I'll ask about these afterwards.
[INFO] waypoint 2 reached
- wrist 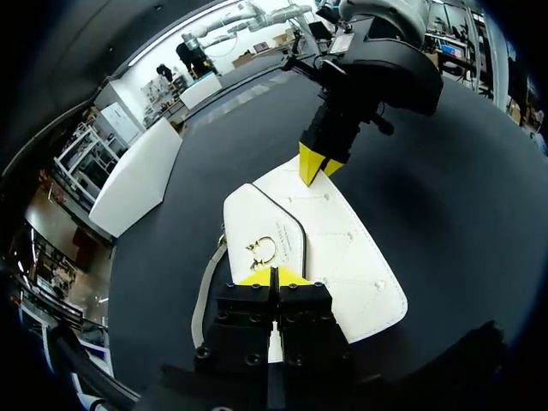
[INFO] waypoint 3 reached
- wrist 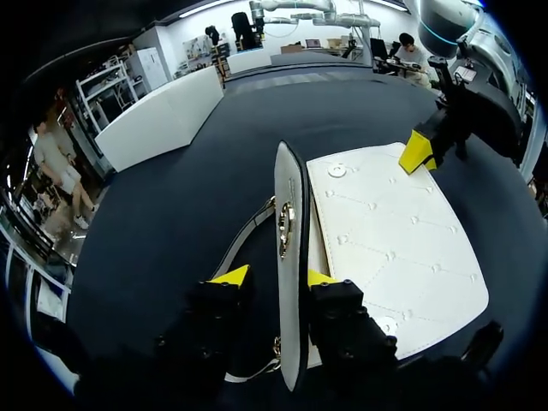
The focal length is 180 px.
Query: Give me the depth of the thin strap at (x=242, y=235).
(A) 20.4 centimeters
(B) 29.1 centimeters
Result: A
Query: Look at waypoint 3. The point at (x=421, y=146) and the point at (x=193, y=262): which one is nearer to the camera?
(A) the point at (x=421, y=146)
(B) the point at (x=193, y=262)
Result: A
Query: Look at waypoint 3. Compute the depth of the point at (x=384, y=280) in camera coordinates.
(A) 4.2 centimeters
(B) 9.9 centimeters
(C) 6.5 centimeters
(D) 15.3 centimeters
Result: B
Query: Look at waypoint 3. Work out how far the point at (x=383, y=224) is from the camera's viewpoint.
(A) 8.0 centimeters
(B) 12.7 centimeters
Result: B
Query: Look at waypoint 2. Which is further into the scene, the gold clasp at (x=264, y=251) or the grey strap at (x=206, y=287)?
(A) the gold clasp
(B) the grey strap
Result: B
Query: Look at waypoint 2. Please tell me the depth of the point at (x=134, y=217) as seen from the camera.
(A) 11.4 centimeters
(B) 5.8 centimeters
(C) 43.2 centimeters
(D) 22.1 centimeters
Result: C
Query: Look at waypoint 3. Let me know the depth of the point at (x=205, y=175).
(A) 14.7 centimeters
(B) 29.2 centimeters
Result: B
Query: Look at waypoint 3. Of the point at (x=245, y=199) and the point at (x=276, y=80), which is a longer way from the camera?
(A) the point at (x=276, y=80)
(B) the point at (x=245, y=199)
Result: A
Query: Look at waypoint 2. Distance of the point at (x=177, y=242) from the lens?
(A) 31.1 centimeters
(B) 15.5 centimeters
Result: A
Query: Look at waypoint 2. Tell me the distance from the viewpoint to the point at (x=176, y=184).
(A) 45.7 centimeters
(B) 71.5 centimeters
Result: A
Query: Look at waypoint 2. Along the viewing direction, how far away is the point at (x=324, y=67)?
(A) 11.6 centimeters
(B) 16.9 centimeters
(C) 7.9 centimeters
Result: A
